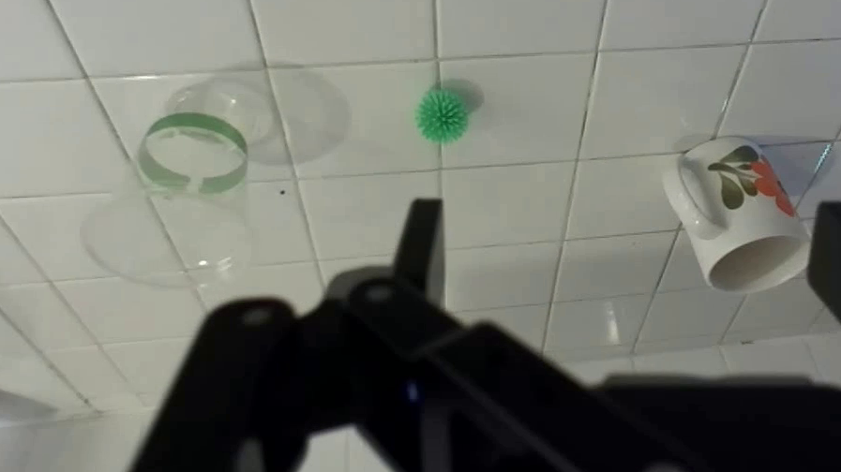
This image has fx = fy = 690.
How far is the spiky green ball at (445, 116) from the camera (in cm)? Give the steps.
Actual size ≈ 3.6 cm
Edges: (416, 116), (467, 116)
Size in the image = 467 - 416 = 51 px
Distance = focal length · actual size / size in the image = 690 · 3.6 / 51 = 48.7 cm
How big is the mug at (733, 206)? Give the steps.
Actual size ≈ 13.1 cm
Edges: (704, 143), (770, 286)
Size in the image = √((770 - 704)² + (286 - 143)²) = 157 px
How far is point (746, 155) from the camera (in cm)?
54.4
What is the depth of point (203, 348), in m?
0.10
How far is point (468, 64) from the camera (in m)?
0.47
